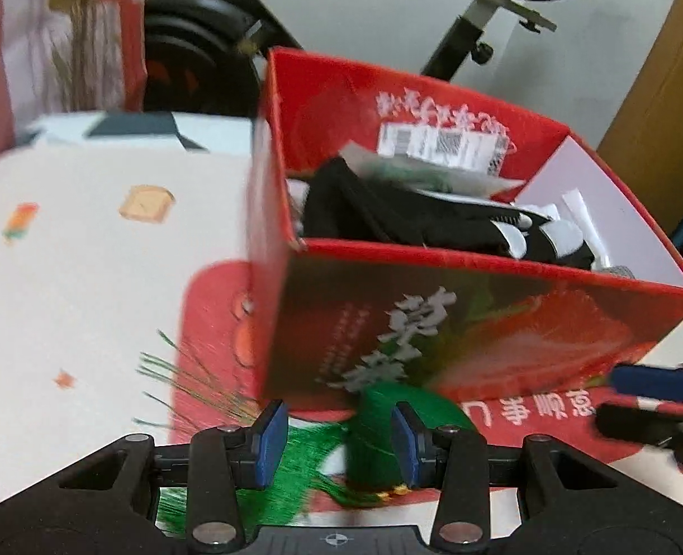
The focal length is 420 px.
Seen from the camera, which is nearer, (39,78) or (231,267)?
(231,267)

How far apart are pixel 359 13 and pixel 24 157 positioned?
0.95 metres

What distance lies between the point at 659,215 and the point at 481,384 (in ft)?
2.74

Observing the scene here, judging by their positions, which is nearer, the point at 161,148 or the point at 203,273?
the point at 203,273

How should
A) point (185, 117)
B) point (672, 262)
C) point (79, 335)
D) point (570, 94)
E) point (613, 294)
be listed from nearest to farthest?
point (613, 294) < point (79, 335) < point (672, 262) < point (185, 117) < point (570, 94)

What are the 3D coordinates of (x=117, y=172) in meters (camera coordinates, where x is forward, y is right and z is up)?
(0.360, -0.220, 0.107)

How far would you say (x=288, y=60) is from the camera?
1.007 feet

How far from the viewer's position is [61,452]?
0.544 feet

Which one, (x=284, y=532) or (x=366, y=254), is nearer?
(x=284, y=532)

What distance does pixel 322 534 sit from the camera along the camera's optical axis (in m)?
0.06

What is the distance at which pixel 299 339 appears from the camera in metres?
0.16

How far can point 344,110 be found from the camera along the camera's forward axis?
0.34 meters

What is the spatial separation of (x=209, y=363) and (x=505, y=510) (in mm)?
192

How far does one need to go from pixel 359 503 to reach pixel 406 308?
105 mm

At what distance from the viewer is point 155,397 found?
206mm

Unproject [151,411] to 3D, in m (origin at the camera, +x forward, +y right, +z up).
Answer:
(0.200, -0.103, -0.071)

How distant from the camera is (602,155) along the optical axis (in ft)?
2.31

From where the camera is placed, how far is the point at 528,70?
3.228 ft

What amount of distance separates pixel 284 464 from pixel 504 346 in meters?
0.12

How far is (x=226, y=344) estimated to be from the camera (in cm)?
24.6

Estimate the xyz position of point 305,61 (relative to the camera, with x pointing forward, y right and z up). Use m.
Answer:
(0.310, -0.029, 0.179)

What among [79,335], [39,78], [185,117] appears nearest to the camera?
[79,335]

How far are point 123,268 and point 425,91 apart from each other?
0.29 m
